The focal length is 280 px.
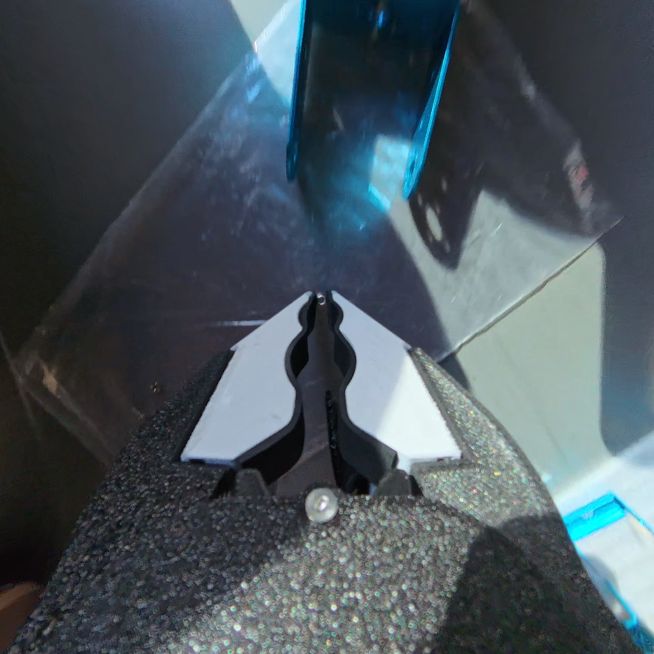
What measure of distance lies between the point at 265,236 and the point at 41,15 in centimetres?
12.7

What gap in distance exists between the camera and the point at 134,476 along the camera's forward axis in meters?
0.060

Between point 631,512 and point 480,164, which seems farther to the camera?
point 631,512

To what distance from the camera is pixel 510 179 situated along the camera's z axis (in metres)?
0.139

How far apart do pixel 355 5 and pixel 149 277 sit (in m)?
0.151

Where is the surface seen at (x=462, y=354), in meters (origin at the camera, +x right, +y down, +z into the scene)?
(0.080, 0.016, 0.169)

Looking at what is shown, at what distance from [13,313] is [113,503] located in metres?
0.178

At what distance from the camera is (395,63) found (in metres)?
0.124

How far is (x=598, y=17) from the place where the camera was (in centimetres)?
11.9

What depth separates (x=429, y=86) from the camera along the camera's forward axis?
0.118 m

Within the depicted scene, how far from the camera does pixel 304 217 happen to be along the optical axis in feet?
0.474

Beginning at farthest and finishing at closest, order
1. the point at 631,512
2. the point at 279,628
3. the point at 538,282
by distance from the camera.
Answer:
the point at 631,512, the point at 538,282, the point at 279,628

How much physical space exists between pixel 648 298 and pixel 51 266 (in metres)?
0.327

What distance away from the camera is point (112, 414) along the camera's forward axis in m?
0.182

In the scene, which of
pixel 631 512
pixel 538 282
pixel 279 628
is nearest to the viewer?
pixel 279 628

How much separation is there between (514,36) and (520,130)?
3.6cm

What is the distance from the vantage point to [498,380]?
0.175 m

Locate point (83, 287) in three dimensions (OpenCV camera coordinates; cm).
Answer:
(-13.5, -2.2, 15.6)

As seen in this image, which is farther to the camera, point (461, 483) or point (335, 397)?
point (335, 397)

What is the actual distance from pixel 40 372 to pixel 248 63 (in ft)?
0.679

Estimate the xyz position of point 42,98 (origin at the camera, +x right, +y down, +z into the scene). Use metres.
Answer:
(-0.130, -0.105, 0.128)

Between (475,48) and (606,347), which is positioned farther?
(606,347)

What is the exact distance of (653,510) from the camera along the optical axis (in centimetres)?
20.3
